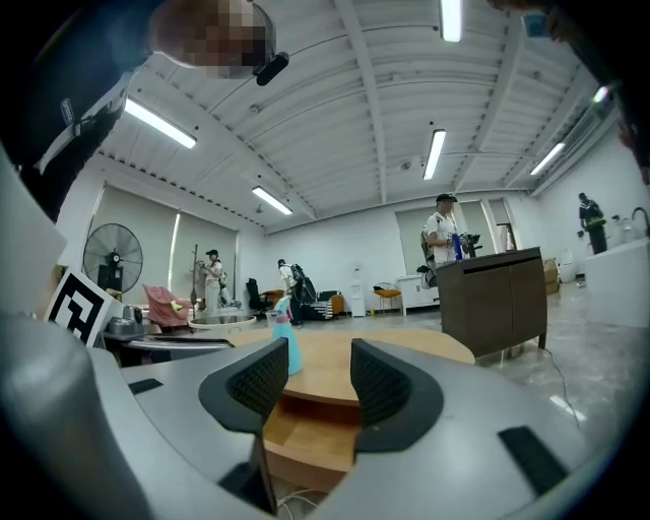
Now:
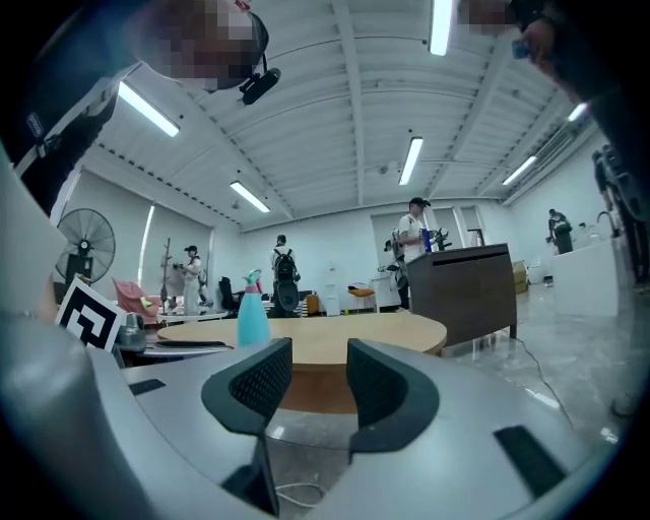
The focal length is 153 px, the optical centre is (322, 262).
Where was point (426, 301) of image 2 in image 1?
[456, 309]
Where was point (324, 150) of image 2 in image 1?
[343, 149]
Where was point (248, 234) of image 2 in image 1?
[272, 235]
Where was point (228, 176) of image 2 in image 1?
[249, 181]
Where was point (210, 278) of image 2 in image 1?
[238, 280]
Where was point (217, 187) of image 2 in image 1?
[240, 193]
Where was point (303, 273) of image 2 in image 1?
[325, 274]
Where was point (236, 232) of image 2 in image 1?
[260, 234]
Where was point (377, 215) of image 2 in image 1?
[401, 212]
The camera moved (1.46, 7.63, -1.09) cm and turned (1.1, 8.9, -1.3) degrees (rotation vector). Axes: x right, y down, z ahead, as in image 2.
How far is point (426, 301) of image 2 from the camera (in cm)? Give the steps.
Same point in image 1: (456, 309)
Lens distortion: too large to triangulate
Depth by eye ~ 90.7 cm
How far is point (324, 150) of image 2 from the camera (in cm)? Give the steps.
Same point in image 1: (343, 149)
Lens distortion: too large to triangulate
Depth by eye ~ 217.3 cm
